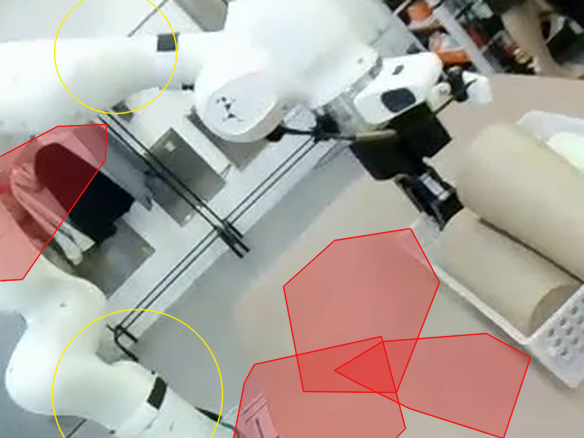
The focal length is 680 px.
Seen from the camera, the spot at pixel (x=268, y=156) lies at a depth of 4.21m.
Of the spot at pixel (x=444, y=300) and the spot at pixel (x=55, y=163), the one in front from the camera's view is the spot at pixel (x=444, y=300).
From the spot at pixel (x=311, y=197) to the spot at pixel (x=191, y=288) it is 0.97m.
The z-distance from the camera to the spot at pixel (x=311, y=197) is 3.92m.
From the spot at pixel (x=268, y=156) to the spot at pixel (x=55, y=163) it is 1.29m.
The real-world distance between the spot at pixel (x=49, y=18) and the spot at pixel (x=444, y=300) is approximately 3.72m.
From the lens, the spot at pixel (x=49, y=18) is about 3.79m away.
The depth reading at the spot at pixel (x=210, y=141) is 4.11m.
